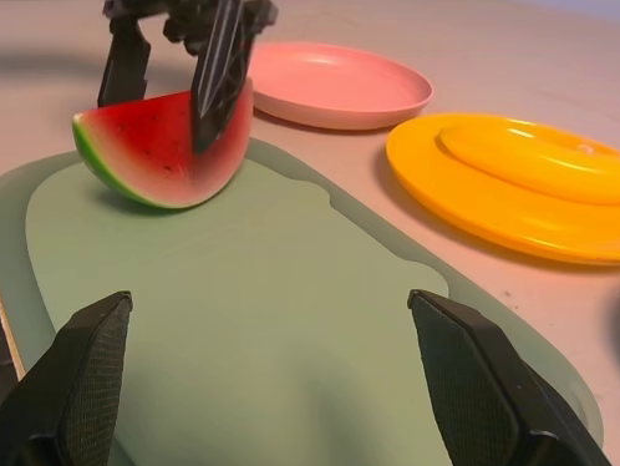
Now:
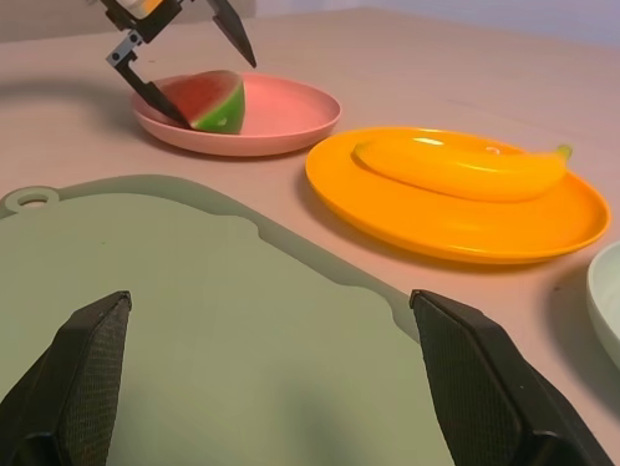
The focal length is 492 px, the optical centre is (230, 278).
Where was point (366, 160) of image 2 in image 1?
[449, 145]
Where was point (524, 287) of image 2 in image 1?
[594, 289]
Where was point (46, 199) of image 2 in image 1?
hidden
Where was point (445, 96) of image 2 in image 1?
[549, 89]
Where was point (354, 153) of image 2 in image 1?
[438, 137]
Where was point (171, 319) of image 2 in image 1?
[237, 267]
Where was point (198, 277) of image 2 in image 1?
[267, 234]
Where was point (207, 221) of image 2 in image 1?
[282, 184]
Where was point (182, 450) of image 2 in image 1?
[232, 379]
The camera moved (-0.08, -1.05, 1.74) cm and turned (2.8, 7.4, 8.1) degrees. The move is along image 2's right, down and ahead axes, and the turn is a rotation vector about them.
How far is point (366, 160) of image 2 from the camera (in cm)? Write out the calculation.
Same point in image 1: (449, 145)
Lens distortion: small
Without the rotation = (449, 145) rotated by (-2.8, -7.4, -8.1) degrees = (357, 152)
Disparity in x = 357 − 366 = -9 px, too small to triangulate
Estimated depth ≈ 35.8 cm
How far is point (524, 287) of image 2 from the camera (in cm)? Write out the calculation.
Same point in image 1: (594, 289)
Lens distortion: small
Without the rotation = (594, 289) rotated by (-2.8, -7.4, -8.1) degrees = (504, 268)
Disparity in x = 504 − 524 = -20 px
Pixels from centre = 504 − 230 = 274 px
Depth = (focal length × move right − pixels from centre × move ahead) / disparity = (492 × (-0.08) − 274 × 1.74) / (-20) = (-39.36 − 476.76) / (-20) = -516.12 / (-20) = 25.8 cm
